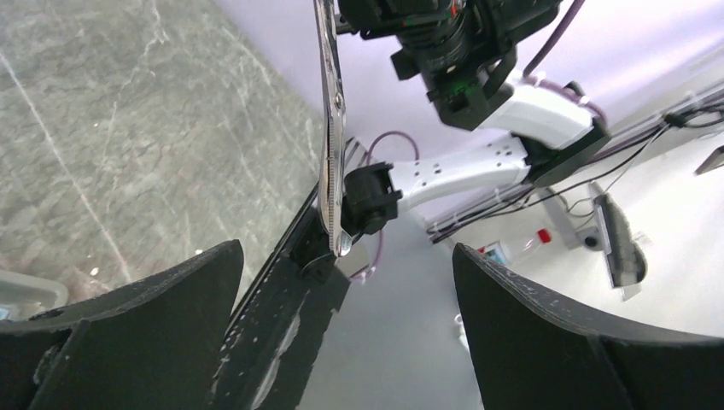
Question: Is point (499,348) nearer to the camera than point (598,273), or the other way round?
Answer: point (499,348)

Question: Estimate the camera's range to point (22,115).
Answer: 14.1 inches

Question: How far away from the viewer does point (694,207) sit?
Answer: 32.0 inches

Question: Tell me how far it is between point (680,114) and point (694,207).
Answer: 13.2 inches

